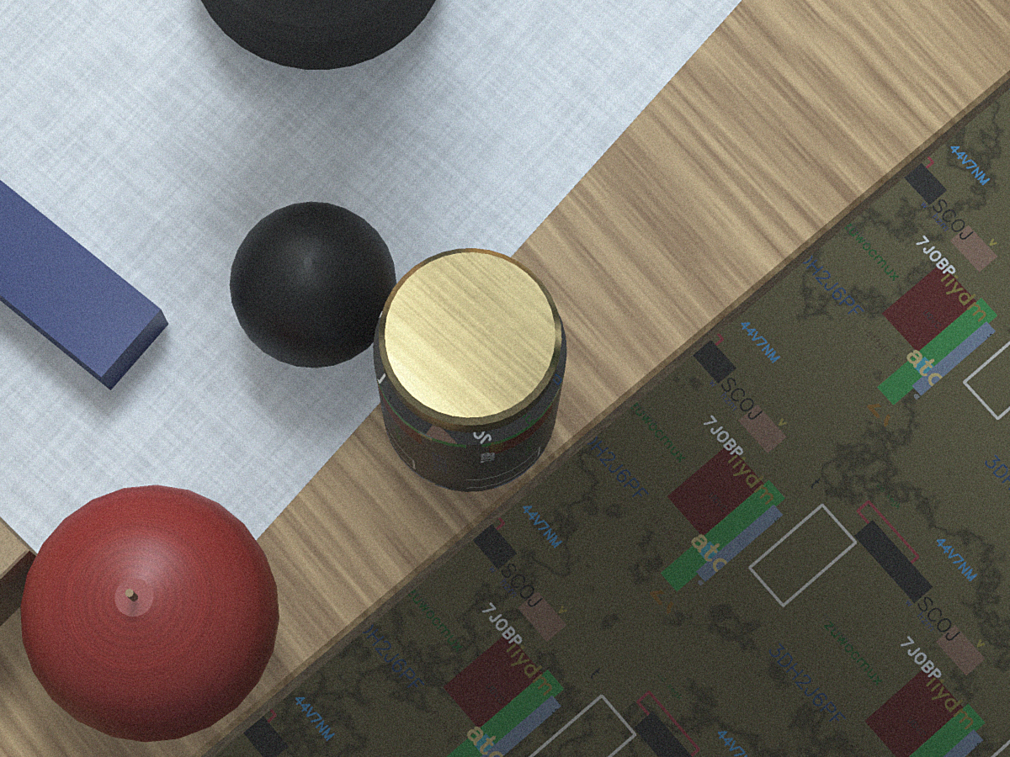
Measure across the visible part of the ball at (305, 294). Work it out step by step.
Physical span: about 5.6 cm
Edge pixels: (279, 361), (340, 207)
Apparent span = sqrt((340 - 279)^2 + (361 - 207)^2) = 166 px
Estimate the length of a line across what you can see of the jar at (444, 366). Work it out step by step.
Physical span: about 5.9 cm
Edge pixels: (374, 356), (562, 383)
Apparent span = sqrt((562 - 374)^2 + (383 - 356)^2) = 190 px
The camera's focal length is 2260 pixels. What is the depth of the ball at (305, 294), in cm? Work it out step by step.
Distance from the camera = focal length * physical span / apparent span = 2260 * 5.6 / 166 = 76.2 cm
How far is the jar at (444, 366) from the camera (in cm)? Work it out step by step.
Distance from the camera = focal length * physical span / apparent span = 2260 * 5.9 / 190 = 70.2 cm
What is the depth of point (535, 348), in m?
0.685
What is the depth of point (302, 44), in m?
0.791
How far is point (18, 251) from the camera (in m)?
0.780
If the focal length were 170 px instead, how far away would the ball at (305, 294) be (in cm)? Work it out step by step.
Distance from the camera = focal length * physical span / apparent span = 170 * 5.6 / 166 = 5.7 cm
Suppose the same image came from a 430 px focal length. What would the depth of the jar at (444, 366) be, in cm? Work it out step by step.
Distance from the camera = focal length * physical span / apparent span = 430 * 5.9 / 190 = 13.4 cm
